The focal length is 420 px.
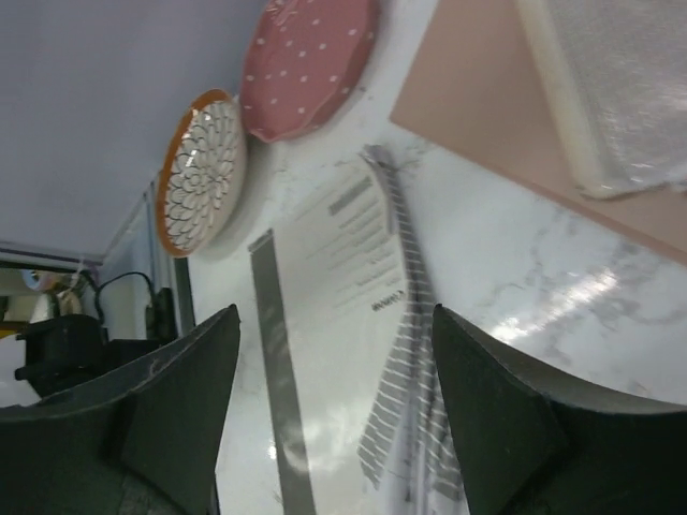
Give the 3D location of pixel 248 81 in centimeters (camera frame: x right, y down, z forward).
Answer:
(-10.6, -20.3, 47.8)

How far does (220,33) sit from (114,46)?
12.5cm

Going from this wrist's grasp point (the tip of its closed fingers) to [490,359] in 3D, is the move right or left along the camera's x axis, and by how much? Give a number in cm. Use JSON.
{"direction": "right", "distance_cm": 3.5}

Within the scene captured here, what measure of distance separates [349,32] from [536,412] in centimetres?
38.4

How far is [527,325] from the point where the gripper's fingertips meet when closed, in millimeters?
139

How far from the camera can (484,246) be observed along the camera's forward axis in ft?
0.860

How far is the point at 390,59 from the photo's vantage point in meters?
0.347

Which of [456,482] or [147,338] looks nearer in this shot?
[456,482]

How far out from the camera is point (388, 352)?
0.925 feet

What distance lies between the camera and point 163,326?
0.549 metres

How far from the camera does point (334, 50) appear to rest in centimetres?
38.7

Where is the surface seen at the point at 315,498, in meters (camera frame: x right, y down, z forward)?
(-0.020, 0.180, 0.313)

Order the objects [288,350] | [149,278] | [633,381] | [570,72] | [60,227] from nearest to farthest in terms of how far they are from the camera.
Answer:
[633,381] → [570,72] → [288,350] → [149,278] → [60,227]

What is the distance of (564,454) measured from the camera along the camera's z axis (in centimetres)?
6.1

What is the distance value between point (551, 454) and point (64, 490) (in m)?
0.071

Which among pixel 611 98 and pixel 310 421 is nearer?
pixel 611 98

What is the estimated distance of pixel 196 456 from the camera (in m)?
0.102

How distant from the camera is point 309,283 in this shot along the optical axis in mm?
354

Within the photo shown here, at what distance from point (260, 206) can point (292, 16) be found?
0.207 meters

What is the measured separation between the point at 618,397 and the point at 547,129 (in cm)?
20.7

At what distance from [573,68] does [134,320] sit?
0.638 m

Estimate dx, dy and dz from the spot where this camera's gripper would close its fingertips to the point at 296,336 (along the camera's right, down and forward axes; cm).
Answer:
(-3.6, 4.5, 20.7)

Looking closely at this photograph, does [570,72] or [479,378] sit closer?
[479,378]

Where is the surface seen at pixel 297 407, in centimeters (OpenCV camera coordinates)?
(-3.6, 12.2, 34.3)

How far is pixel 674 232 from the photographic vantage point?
0.193m

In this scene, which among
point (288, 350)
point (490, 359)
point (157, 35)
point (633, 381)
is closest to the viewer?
point (490, 359)

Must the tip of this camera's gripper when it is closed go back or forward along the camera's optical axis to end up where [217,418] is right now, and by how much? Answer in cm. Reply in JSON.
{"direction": "back", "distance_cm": 3.1}
